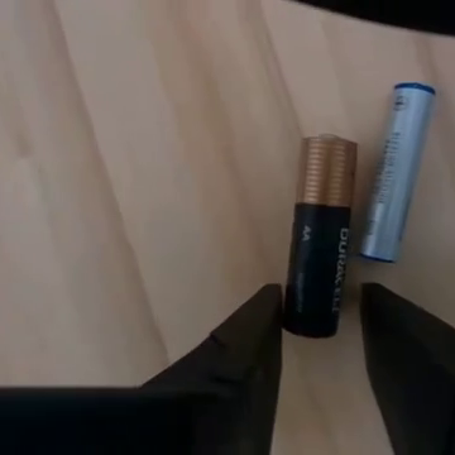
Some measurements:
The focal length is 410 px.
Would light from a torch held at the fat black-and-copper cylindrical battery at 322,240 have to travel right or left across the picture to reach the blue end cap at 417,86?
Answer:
Right
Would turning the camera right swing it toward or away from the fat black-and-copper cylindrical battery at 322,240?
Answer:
Toward
